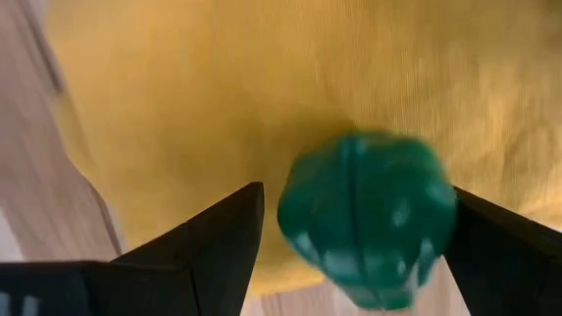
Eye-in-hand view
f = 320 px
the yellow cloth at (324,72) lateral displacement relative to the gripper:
0.9 centimetres left
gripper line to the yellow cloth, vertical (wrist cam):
4.1 centimetres up
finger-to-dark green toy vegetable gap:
3.3 centimetres
